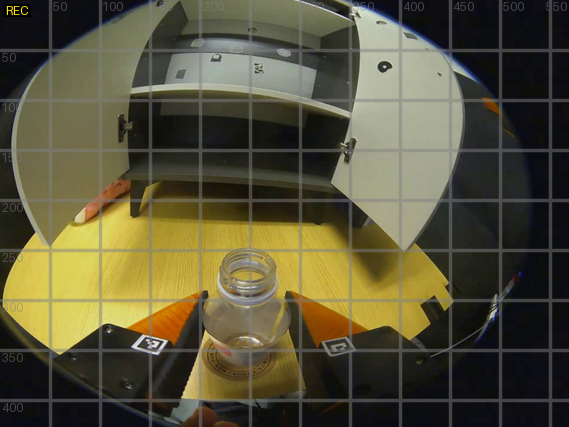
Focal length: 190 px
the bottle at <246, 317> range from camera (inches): 3.8
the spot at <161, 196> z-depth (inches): 16.6
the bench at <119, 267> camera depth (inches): 8.5
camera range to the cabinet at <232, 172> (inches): 14.0
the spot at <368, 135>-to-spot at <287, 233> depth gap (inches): 4.5
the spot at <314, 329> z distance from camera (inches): 3.6
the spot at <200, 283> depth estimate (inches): 10.0
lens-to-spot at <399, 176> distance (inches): 9.9
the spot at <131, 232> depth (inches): 11.3
